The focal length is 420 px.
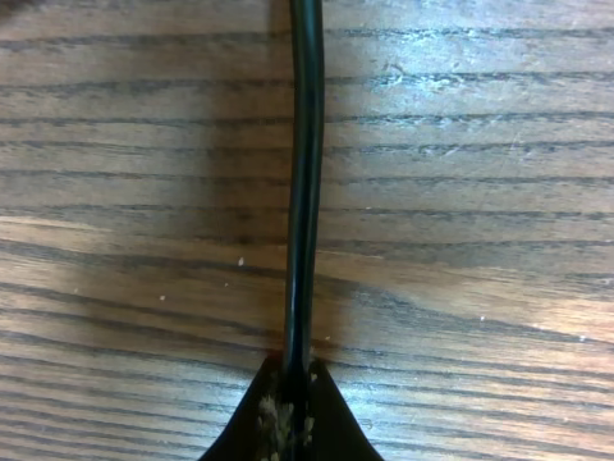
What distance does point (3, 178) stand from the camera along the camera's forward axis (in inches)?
3.29

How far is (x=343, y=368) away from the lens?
9.7cm

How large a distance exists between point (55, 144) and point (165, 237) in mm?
28

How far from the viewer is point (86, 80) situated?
0.258 ft

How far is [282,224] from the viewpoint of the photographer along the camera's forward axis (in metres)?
0.09

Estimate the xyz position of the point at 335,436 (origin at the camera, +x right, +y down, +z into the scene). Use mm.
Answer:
(4, 30, 60)

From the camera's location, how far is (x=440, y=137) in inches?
3.26

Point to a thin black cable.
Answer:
(301, 192)

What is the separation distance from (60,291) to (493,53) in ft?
0.33

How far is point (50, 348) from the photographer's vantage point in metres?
0.09

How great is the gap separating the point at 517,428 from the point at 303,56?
99 millimetres

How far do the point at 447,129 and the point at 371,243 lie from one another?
27 millimetres

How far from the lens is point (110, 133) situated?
8.1 cm

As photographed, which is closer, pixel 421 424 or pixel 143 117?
pixel 143 117

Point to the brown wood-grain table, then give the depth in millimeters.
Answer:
[554,256], 90 millimeters

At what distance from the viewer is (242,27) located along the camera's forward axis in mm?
77

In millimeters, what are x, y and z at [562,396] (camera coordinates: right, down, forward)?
(61, 40, 100)
